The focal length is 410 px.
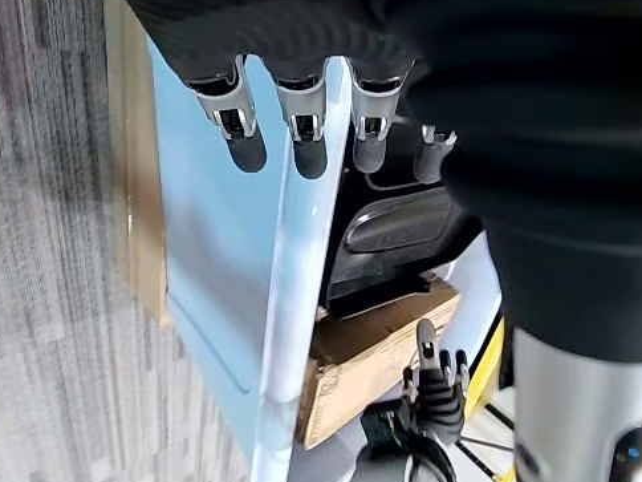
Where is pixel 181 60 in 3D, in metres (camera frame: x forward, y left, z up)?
(0.105, 0.034, 0.044)

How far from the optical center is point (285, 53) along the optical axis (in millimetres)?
97

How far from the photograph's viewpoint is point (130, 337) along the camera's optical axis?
810 millimetres

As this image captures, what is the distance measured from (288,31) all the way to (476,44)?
4.6 centimetres

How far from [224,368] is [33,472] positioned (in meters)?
0.649

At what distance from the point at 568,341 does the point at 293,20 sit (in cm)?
7.5

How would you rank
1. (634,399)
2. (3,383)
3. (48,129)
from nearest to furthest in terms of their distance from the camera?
(634,399) < (48,129) < (3,383)

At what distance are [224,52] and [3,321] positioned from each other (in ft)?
2.440

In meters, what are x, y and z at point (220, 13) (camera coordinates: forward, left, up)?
(0.083, 0.019, 0.044)

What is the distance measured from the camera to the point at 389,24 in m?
0.065

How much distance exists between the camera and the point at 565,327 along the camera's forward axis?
0.060m

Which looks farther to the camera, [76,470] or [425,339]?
[76,470]

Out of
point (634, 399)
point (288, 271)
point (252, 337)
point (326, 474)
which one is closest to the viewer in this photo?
point (634, 399)

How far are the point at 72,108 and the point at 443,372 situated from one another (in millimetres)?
592

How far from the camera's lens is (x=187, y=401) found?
99.3 centimetres

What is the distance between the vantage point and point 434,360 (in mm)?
419

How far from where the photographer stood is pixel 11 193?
589 mm

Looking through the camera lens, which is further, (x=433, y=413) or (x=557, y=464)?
(x=433, y=413)

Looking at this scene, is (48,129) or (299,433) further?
(48,129)

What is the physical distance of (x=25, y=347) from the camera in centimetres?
68.8

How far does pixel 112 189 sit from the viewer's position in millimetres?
671

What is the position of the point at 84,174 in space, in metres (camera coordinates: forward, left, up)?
(0.637, 0.354, 0.098)

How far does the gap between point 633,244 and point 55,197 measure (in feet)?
2.364
